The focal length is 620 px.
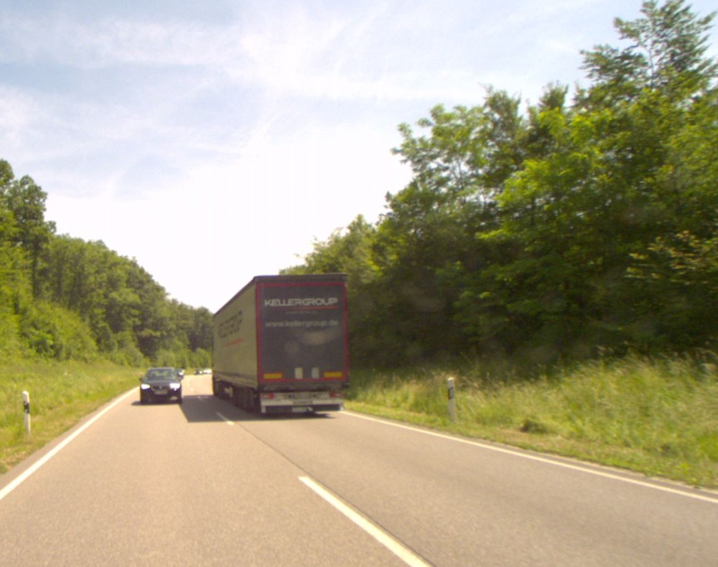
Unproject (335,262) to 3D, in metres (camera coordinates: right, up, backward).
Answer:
(-2.23, 1.48, -47.66)

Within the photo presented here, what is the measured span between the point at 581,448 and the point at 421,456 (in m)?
3.65

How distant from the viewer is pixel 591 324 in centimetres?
2523

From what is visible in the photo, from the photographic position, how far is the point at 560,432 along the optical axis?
14.4 m

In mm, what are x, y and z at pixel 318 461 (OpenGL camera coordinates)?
(-693, -2934, -10380)

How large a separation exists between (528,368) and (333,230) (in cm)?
3487

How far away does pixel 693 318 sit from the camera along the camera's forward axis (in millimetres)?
18833

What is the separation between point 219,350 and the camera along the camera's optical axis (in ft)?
90.7

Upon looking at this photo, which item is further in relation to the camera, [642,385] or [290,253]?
[290,253]

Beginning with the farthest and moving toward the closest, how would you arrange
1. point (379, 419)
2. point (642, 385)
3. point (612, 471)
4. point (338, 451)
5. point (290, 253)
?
point (290, 253), point (379, 419), point (642, 385), point (338, 451), point (612, 471)

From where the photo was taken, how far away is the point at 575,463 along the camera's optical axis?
35.1 ft

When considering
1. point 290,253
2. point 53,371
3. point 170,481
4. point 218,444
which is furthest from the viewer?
point 290,253

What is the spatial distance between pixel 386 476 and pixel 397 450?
9.31 feet

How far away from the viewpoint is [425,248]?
3343 cm

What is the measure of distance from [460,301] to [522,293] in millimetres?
2220

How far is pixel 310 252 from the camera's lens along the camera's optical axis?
55612 millimetres

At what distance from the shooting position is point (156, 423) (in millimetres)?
16642

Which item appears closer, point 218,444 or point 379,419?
point 218,444

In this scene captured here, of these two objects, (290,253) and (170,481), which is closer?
(170,481)

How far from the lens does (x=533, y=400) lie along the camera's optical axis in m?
18.5

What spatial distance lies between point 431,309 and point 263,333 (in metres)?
18.8

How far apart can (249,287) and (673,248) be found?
1167cm

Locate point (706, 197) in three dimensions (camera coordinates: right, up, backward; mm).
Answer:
(9522, 2279, -23361)
